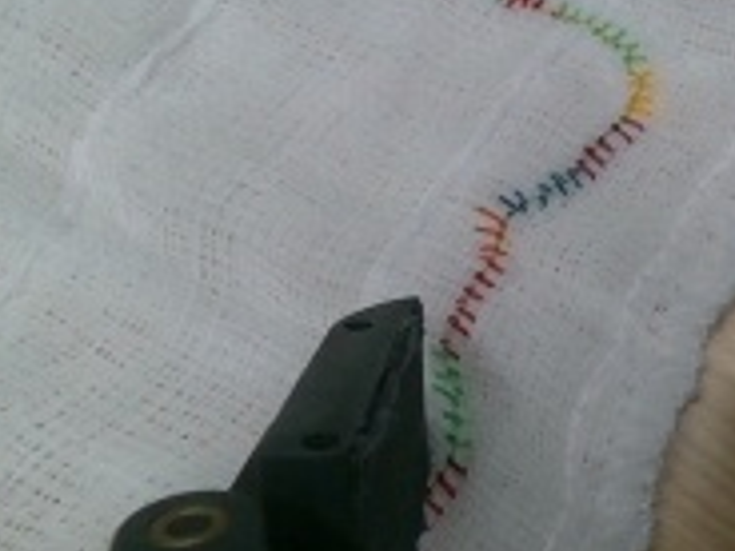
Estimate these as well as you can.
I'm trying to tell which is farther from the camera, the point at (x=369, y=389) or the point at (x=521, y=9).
point at (x=521, y=9)
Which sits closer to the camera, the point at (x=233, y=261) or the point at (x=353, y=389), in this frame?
point at (x=353, y=389)
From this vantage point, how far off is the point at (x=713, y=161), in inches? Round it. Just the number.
5
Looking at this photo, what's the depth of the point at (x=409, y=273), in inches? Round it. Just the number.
5
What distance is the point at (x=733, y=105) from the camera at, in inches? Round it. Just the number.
5
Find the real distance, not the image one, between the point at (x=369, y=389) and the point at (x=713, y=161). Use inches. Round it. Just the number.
3
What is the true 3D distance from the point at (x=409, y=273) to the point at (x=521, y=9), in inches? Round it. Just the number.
2
